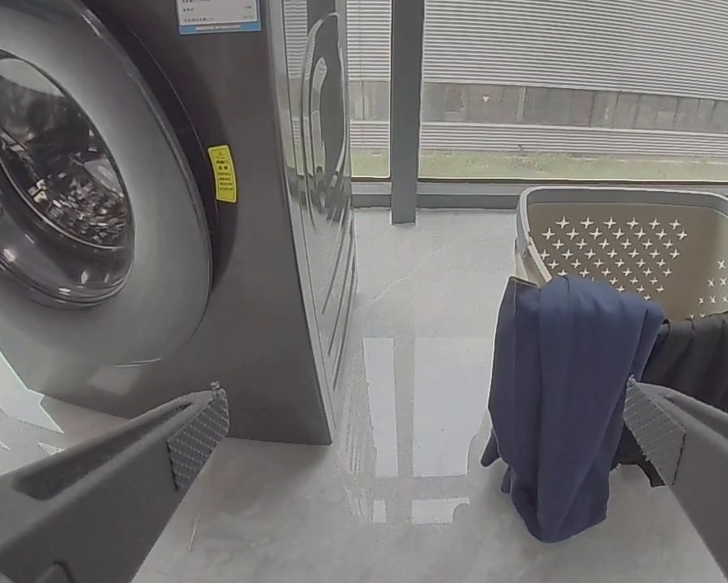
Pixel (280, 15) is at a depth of 28.0 cm.
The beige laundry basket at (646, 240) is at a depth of 60.5 cm.
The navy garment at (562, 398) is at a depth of 41.8 cm.
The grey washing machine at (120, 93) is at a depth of 27.4 cm.
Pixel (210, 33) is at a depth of 27.4 cm.
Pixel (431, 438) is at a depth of 68.7 cm.
